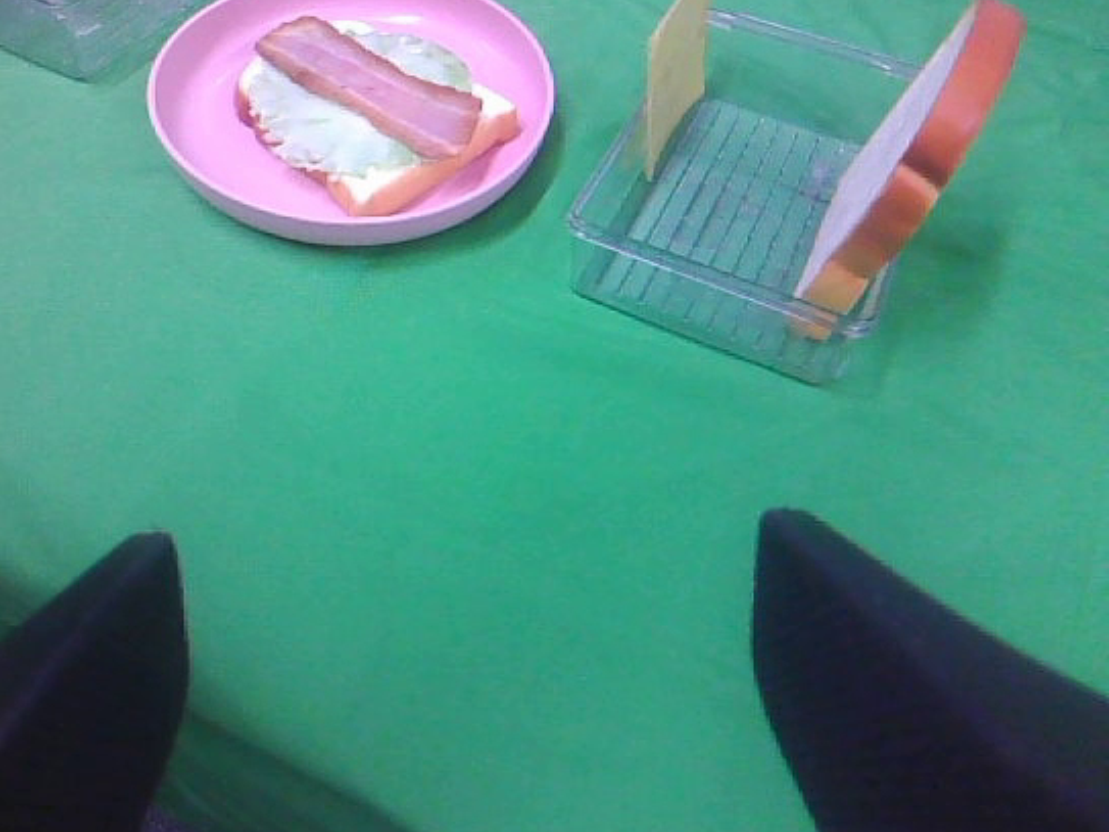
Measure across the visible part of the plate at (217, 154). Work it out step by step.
Real span ≈ 20.1 cm
Edge pixels: (150, 106), (552, 106)
Span in the image = 552 − 150 = 402 px
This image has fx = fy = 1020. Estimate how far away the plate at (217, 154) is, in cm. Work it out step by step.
Depth = focal length × real span / span in the image = 1020 × 20.1 / 402 = 51.0 cm
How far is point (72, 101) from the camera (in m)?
0.549
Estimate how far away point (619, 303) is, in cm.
46.5
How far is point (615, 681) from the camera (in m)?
0.353
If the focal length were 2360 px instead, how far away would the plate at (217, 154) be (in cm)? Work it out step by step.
Depth = focal length × real span / span in the image = 2360 × 20.1 / 402 = 118.0 cm
